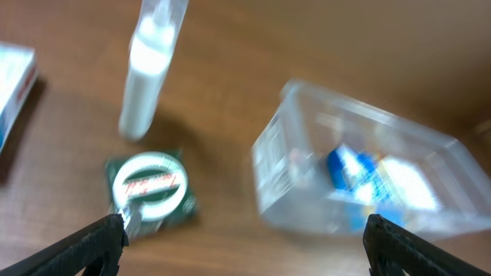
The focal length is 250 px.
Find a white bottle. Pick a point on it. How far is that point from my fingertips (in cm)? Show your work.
Where the fingertips would meet: at (243, 226), depth: about 9.5 cm
White bottle: at (154, 39), depth: about 18.8 cm
Ahead = object depth - fingertip depth = 18.8 - 9.5 = 9.3 cm
Right of the fingertips: about -6.9 cm
Down from the fingertips: about -10.9 cm
Straight-line distance = sqrt(ahead^2 + right^2 + down^2) = sqrt(9.3^2 + (-6.9)^2 + (-10.9)^2) = 15.9 cm
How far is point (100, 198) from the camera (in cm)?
20.5
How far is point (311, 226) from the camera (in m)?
0.276
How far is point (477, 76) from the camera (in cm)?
72.4
